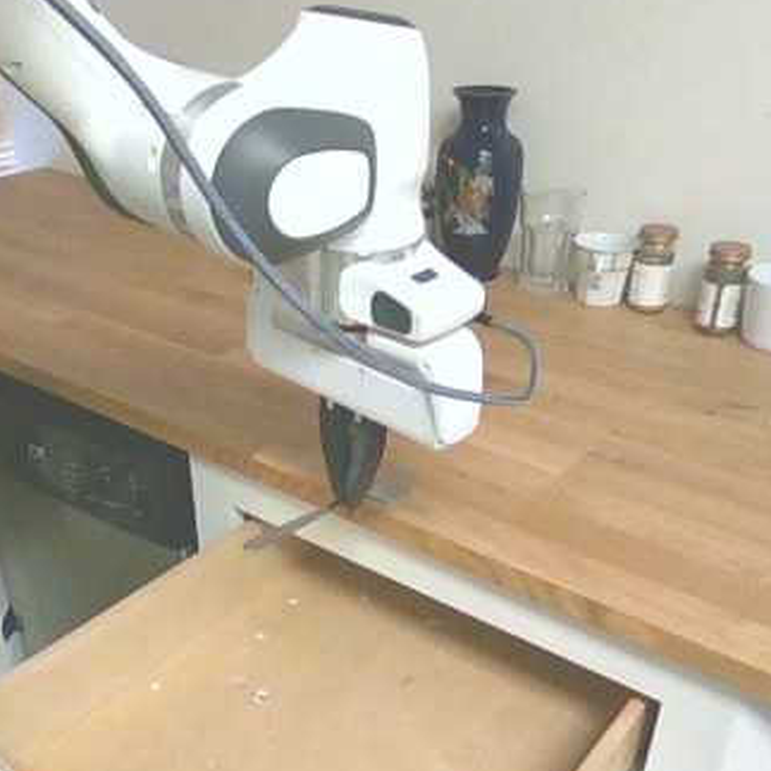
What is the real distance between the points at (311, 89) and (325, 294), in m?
0.13
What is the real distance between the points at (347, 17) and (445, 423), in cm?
24.1
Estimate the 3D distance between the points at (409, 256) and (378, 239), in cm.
2.7
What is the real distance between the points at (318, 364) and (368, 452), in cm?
7.5
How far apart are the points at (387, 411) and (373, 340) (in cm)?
5.6
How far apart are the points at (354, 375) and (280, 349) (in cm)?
7.5
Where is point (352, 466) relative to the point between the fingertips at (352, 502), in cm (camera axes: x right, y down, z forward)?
-0.1, -2.7, -3.5
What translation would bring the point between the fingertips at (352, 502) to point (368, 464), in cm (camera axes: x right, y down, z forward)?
1.1, -2.9, -3.6
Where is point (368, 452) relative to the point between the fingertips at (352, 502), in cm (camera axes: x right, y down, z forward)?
1.1, -3.7, -4.6
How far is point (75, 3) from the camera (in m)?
0.50
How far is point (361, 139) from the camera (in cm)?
50.9
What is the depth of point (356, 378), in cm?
64.2
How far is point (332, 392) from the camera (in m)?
0.67
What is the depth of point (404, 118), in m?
0.54
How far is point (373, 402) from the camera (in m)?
0.64
